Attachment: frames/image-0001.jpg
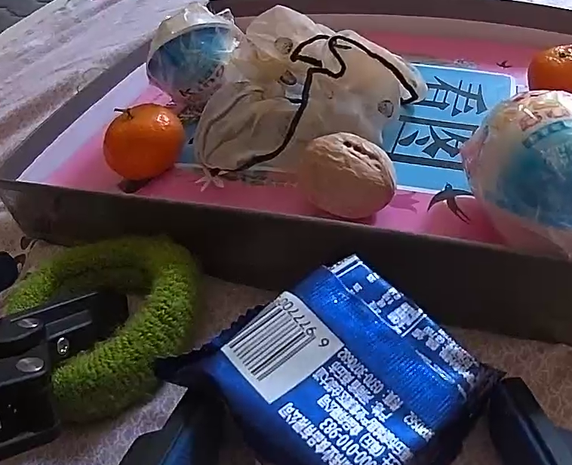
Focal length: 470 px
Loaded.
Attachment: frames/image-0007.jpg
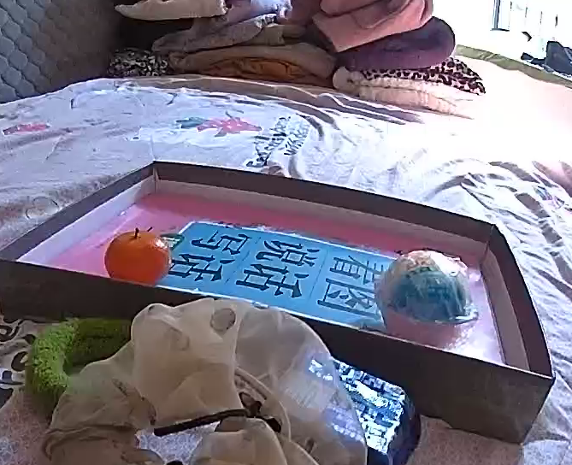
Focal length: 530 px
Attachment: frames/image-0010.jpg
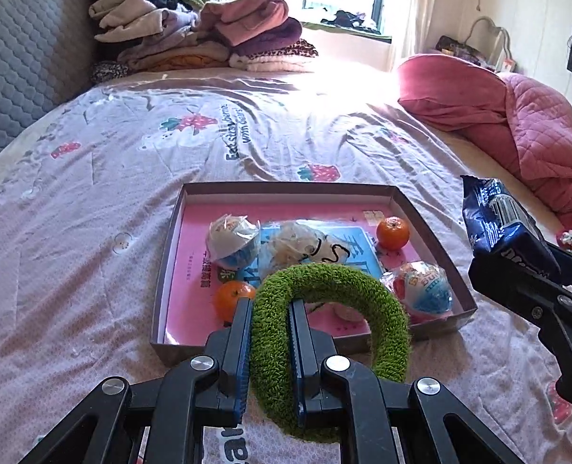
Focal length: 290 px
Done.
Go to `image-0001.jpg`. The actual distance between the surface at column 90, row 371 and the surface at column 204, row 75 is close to 15.2 cm.
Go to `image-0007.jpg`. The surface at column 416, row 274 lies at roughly 25.1 cm from the camera.
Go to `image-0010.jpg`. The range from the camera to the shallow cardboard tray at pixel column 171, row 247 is 28.5 cm.
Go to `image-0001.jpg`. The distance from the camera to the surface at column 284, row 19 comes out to 19.0 cm.
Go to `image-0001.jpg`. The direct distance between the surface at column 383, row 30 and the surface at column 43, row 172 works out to 22.9 cm.
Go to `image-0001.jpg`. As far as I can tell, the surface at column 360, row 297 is 10.7 cm from the camera.
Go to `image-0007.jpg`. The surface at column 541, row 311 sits 35.4 cm from the camera.
